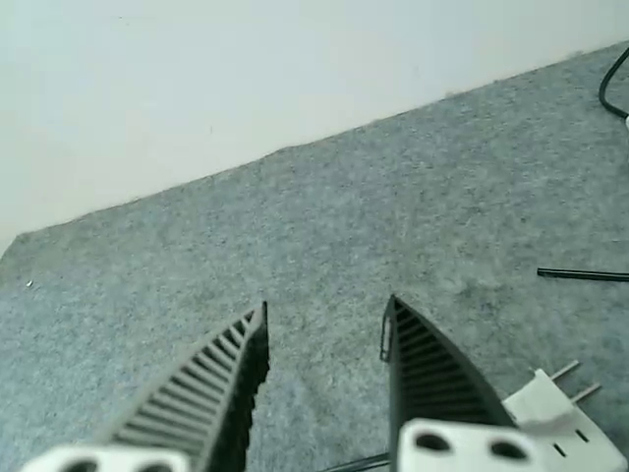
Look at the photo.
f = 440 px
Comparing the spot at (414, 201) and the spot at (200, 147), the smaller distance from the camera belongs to the spot at (414, 201).
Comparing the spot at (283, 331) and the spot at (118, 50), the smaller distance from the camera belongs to the spot at (283, 331).
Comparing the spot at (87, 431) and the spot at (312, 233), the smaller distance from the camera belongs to the spot at (87, 431).
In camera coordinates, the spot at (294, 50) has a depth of 43.2 cm.
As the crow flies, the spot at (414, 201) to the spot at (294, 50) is 19.2 cm.
